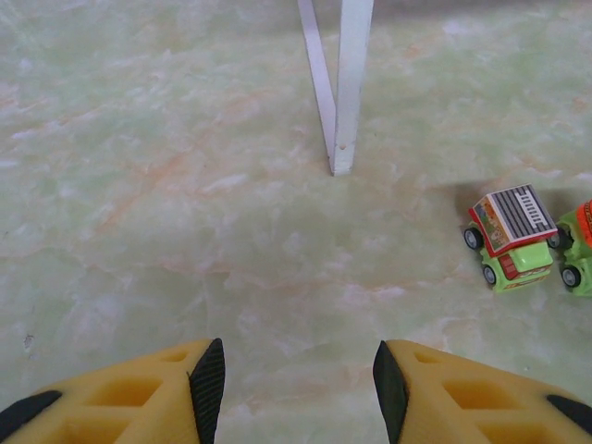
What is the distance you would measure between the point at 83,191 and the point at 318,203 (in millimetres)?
158

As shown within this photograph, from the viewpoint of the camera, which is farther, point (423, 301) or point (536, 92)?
point (536, 92)

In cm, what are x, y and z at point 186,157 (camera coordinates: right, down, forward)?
(-7.5, -4.4, 24.9)

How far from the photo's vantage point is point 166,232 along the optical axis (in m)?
0.229

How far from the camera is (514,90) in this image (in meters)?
0.259

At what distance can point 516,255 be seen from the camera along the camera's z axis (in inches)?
7.25

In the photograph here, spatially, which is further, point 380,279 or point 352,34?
point 380,279

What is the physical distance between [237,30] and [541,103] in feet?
0.775

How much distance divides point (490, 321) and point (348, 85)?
0.149 metres

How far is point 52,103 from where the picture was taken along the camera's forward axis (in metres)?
0.273

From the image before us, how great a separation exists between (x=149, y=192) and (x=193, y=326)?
3.72 inches

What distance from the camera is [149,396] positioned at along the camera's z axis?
6.6 cm

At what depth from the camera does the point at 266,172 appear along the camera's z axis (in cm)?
24.2

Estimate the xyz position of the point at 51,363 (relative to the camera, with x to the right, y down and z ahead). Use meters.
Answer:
(-0.137, 0.080, 0.201)

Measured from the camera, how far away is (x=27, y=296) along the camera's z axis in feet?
0.711

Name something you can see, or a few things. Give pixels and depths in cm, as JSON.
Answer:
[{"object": "shelf leg", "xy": [343, 92], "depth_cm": 16.7}, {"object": "cars", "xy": [509, 243], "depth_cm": 18.1}]

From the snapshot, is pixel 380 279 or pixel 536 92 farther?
pixel 536 92

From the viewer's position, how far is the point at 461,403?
6.7 centimetres
